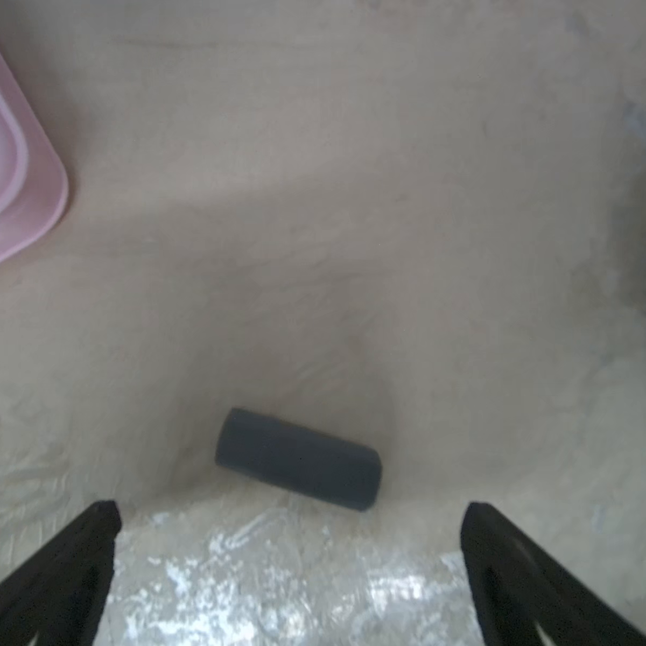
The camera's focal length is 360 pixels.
[request] Quick one: fingertip distance to the dark stub at pixel (x=296, y=467)?
[reply] 1.0 in.
